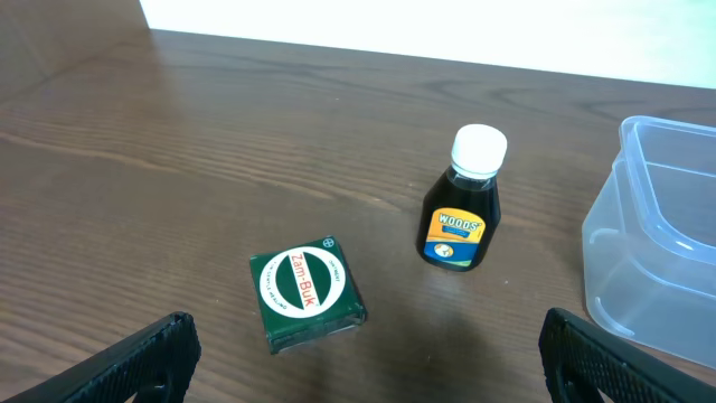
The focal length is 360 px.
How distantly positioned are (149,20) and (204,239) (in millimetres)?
562

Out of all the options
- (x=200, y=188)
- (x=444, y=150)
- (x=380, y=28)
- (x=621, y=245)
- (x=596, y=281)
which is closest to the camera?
(x=621, y=245)

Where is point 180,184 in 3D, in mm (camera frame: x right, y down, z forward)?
(-174, -18, 349)

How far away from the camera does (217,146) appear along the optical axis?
395 mm

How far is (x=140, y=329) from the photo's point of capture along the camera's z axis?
0.242m

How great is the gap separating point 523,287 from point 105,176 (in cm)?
39.3

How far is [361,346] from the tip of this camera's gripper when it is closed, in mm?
154

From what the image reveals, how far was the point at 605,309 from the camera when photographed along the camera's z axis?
0.236m

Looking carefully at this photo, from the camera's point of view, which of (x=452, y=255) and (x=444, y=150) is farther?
(x=444, y=150)

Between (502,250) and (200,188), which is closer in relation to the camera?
(502,250)

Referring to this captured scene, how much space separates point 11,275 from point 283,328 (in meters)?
0.221

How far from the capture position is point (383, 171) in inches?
14.44

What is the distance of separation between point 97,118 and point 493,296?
0.477 meters

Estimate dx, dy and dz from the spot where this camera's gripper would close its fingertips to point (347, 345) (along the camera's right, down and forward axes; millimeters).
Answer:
(-8, 60, 142)

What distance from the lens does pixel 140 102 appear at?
460 millimetres

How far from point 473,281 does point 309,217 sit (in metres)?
0.146

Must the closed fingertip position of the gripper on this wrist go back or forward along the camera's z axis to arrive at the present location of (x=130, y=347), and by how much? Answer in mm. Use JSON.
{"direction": "back", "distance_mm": 22}

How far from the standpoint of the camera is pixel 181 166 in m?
0.369

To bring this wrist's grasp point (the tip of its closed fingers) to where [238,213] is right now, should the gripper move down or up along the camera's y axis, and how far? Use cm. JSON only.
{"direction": "up", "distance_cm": 2.4}

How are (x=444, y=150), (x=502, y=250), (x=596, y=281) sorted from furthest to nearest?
(x=444, y=150) → (x=502, y=250) → (x=596, y=281)

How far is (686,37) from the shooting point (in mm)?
482

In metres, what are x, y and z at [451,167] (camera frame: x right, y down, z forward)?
(0.058, -0.023, 0.233)

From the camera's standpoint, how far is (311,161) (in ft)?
1.238

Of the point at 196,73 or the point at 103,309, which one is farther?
the point at 196,73

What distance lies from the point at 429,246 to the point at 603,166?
0.796 ft

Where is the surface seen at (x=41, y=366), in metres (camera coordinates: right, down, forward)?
(-0.198, 0.102, 0.224)

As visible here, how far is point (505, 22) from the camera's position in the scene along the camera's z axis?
52.0cm
